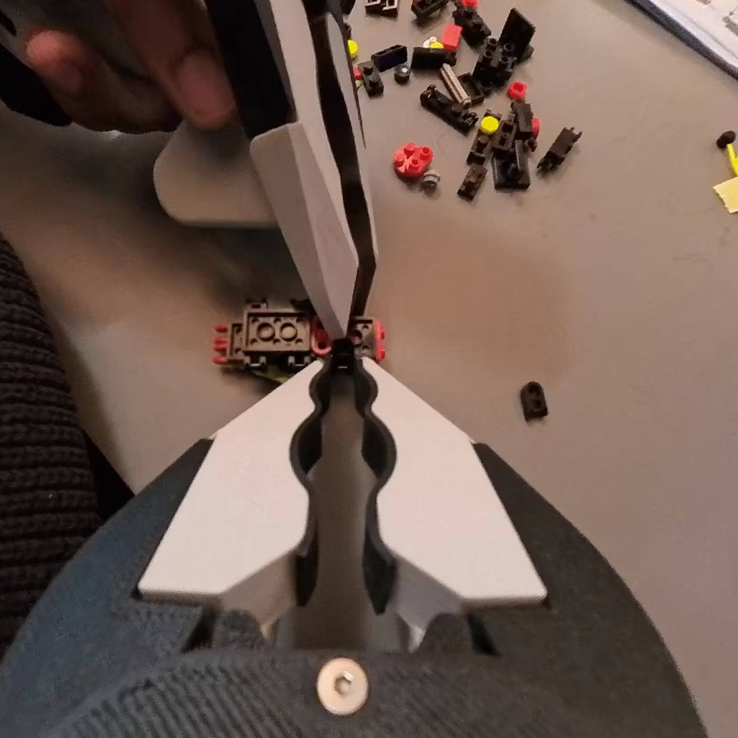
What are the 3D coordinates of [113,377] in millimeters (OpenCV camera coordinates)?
(-101, 4, 158)

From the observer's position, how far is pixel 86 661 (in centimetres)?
5.1

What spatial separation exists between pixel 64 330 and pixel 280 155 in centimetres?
11.8

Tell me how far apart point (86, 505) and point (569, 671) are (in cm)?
13.6

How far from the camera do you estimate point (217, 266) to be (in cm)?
17.7

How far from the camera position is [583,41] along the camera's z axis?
9.31 inches

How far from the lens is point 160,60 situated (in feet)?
0.37

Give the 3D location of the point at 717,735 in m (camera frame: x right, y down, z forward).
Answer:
(0.122, 0.130, 0.146)

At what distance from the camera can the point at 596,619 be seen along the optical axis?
0.06 m

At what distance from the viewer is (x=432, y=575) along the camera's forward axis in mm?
65

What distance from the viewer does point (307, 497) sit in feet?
0.26

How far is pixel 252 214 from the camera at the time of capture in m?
0.13

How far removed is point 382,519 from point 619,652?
1.50 inches

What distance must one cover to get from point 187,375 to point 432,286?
10.9 centimetres

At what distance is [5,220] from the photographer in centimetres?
17.1

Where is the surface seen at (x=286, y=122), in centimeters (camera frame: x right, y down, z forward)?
(-2.1, -6.1, 10.7)

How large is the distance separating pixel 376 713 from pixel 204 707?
2.0 centimetres
